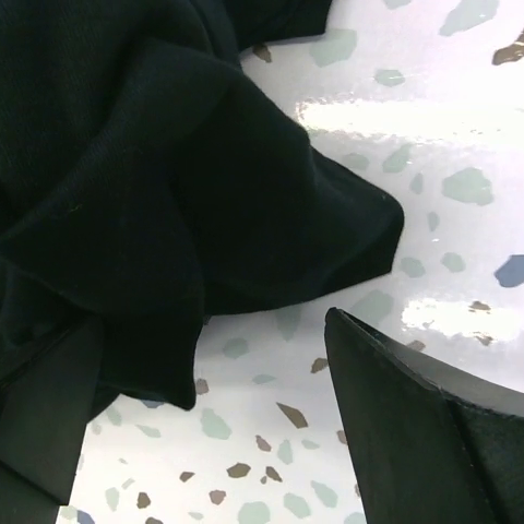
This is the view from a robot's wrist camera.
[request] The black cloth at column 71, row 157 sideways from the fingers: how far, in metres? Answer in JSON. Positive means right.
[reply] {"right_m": -0.040}
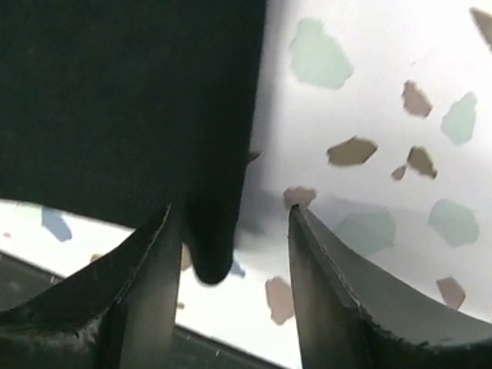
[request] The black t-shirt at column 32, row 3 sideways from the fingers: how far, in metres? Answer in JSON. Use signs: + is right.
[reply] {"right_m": -0.059}
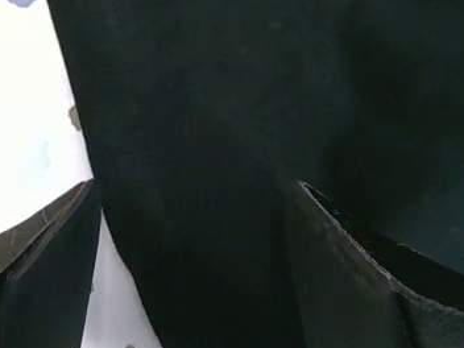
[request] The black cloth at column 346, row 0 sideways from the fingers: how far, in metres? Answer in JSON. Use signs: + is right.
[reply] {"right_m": 0.048}
